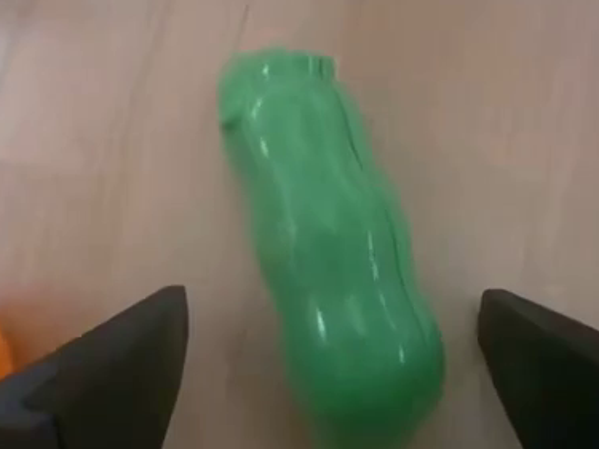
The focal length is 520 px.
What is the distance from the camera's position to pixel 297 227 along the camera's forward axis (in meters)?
0.095

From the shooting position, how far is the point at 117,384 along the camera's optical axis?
0.237 feet

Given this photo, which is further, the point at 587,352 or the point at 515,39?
the point at 515,39

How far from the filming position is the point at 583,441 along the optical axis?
0.250 feet

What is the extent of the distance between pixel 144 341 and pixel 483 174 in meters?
0.082

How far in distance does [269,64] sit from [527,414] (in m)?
0.082

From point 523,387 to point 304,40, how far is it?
3.71 inches

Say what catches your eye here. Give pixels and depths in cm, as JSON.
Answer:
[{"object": "shiny green toy pepper", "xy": [334, 258], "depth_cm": 9.2}]

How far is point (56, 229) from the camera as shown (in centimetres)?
12.8

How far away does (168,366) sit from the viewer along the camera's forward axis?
93 millimetres

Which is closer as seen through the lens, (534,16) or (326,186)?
(326,186)

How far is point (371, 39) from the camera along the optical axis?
0.131m

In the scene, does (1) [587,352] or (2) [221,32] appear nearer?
(1) [587,352]

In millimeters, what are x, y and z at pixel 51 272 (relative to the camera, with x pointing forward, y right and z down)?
(126, -61, 12)

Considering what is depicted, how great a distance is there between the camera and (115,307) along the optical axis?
0.398 feet

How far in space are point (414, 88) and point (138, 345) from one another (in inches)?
3.43

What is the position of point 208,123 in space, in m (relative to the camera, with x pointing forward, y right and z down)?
(0.130, -0.023, -0.025)

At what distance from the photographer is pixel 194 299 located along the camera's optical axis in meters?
0.119
